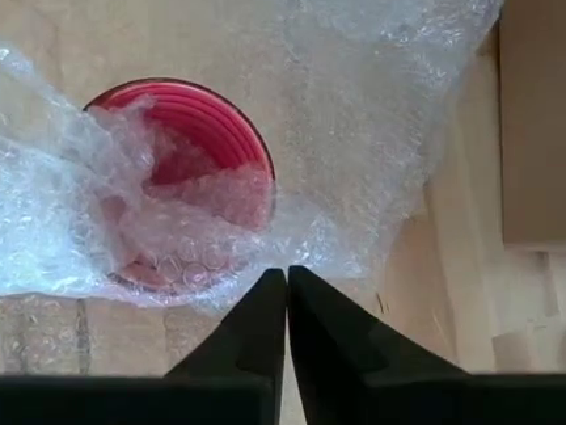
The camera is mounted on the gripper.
viewer distance to the point at x=497, y=270 (cm) ... 37.8
depth reading for the point at x=355, y=32 (cm) ... 34.7
closer one (the point at x=429, y=211, the point at x=123, y=109) ... point at x=123, y=109
the point at x=381, y=291 range from camera (cm) ... 32.4
more distant: the point at x=467, y=228 or the point at x=92, y=219 ... point at x=467, y=228
